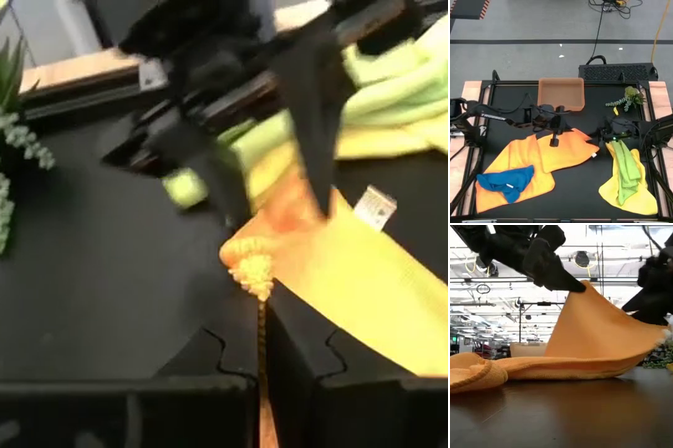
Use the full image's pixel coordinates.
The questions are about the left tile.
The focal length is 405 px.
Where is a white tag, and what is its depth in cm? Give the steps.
Pixel: (375, 207)
Edges: (361, 198), (390, 217)
Size in the image = sqrt((390 - 361)^2 + (217 - 198)^2) = 35 px
Real size ≈ 2.7 cm
Depth = focal length * real size / size in the image = 405 * 2.7 / 35 = 31.2 cm
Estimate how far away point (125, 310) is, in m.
0.301
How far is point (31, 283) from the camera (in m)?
0.333
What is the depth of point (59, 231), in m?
0.366
